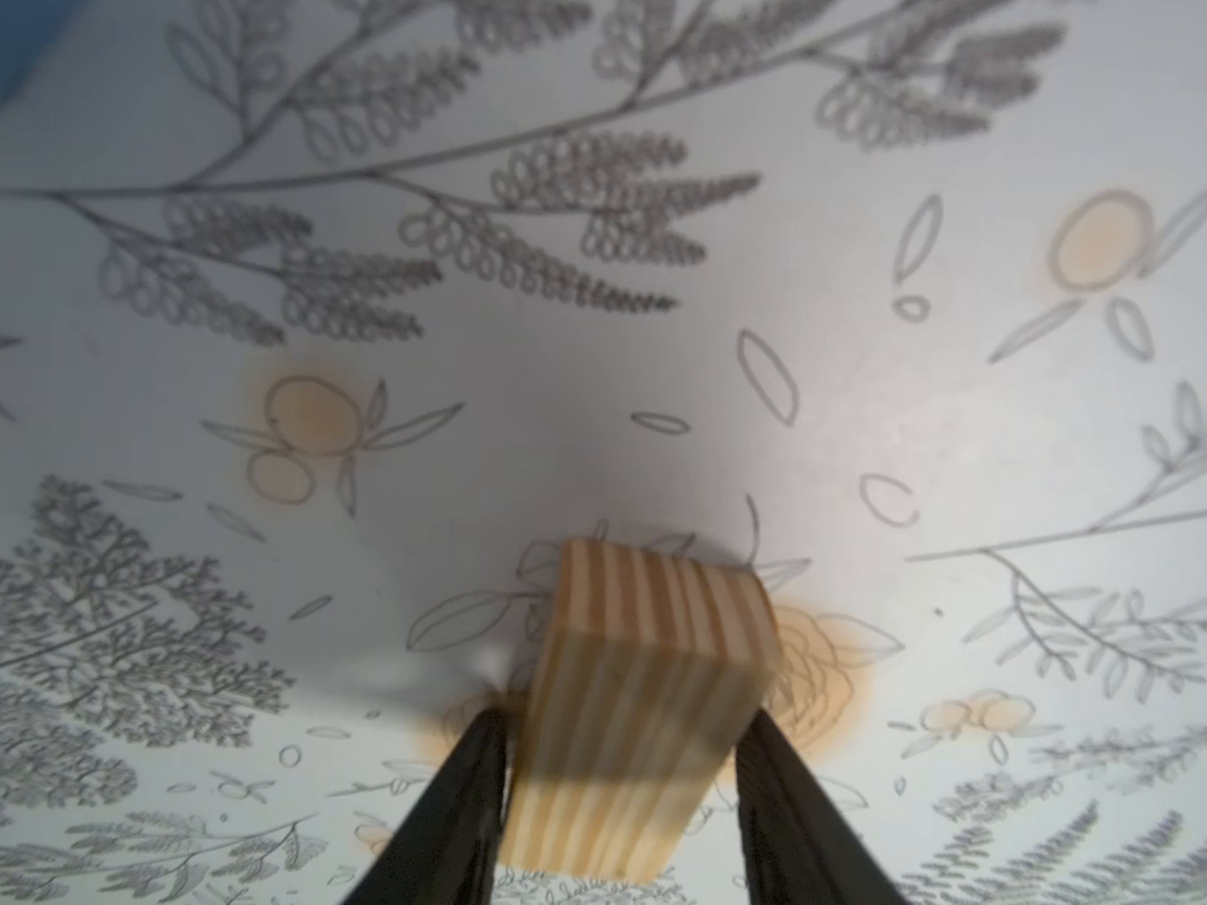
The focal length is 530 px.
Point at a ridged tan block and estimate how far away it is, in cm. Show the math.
Pixel: (654, 676)
Opposite edges: (528, 696), (735, 742)
Apparent size = √((735 − 528)² + (742 − 696)²) = 212 px
Physical size ≈ 3.1 cm
Distance = focal length × physical size / apparent size = 530 × 3.1 / 212 = 7.8 cm
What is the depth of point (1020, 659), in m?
0.085
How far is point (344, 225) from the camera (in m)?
0.054
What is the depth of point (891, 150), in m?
0.050
